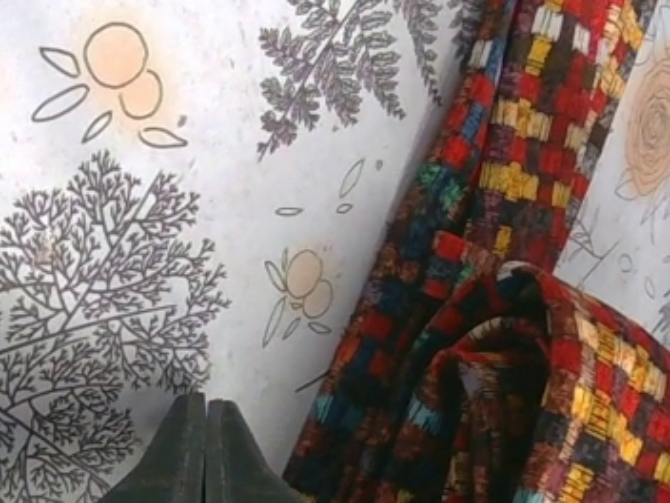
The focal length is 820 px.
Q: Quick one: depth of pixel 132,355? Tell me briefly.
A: Somewhere near 0.137 m.
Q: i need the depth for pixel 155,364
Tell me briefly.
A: 0.141 m, roughly.
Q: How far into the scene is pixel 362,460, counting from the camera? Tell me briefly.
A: About 0.171 m.
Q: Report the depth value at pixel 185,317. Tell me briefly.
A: Approximately 0.144 m.
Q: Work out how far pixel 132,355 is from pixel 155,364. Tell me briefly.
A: Roughly 0.006 m in a straight line.
